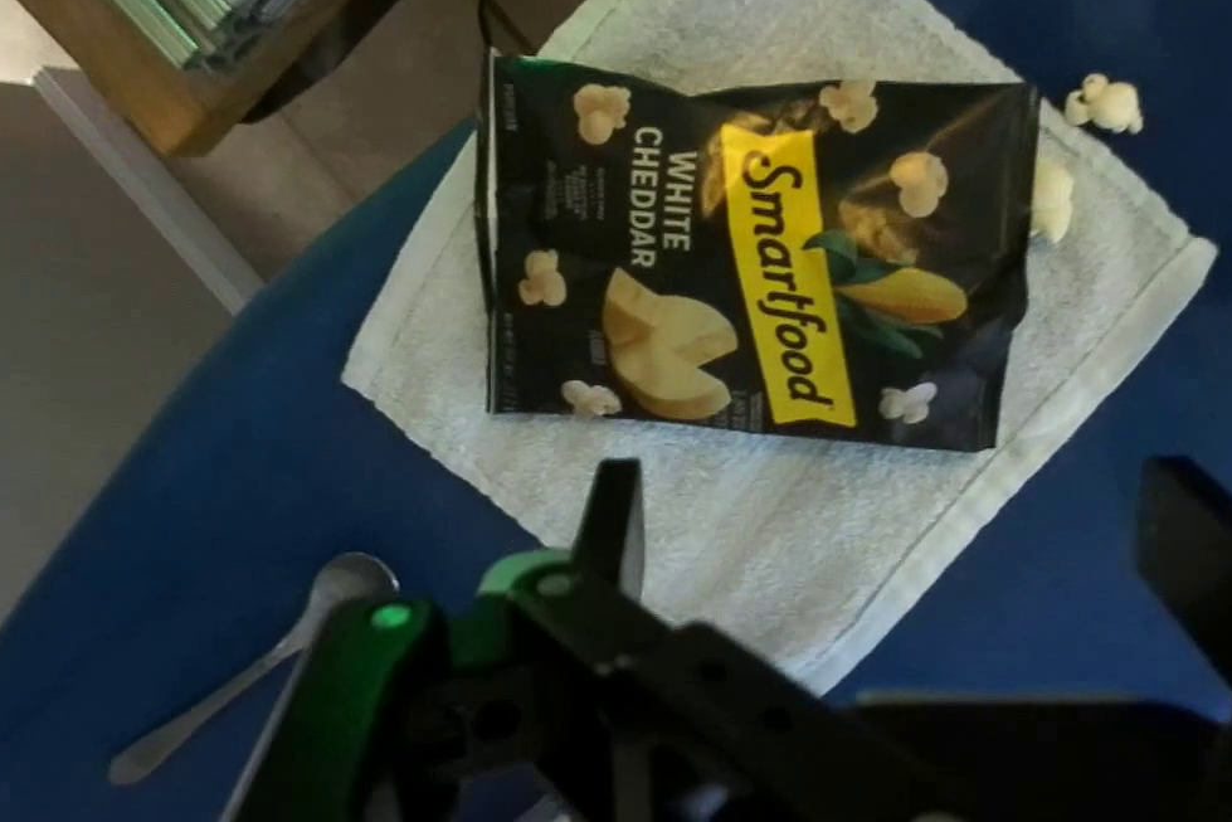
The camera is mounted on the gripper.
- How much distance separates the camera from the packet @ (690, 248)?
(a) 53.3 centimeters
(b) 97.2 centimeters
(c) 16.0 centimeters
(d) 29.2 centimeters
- d
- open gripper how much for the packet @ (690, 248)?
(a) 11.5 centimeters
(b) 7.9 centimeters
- a
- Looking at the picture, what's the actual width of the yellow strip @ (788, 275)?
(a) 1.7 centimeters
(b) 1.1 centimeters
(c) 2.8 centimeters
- c
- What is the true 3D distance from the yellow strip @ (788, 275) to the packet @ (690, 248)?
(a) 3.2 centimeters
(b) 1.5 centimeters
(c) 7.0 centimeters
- a
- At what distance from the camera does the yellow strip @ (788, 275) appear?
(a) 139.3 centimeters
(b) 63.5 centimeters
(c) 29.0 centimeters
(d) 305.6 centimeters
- c
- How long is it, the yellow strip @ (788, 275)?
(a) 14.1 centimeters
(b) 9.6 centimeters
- b
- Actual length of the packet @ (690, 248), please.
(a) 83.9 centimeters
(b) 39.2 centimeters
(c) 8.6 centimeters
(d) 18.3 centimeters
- d
